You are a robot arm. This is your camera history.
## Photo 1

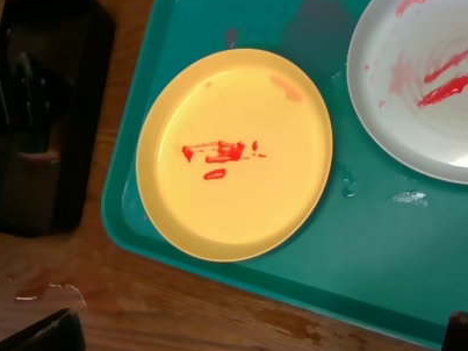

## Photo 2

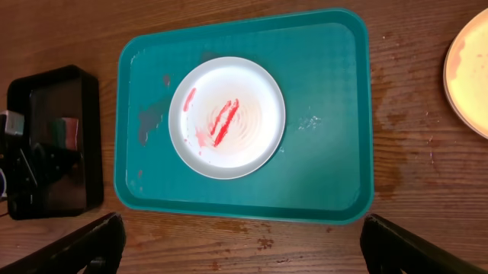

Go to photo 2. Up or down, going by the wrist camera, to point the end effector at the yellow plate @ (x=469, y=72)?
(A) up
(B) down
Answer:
(A) up
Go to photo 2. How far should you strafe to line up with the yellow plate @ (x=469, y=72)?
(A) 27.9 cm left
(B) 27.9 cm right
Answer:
(B) 27.9 cm right
